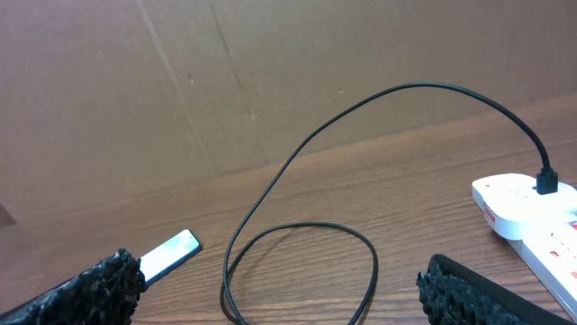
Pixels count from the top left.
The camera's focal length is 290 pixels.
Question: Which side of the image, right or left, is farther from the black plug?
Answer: left

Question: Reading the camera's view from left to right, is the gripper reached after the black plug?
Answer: no

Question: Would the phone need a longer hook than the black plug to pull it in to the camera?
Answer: yes

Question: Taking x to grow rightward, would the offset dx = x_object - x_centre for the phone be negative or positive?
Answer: negative

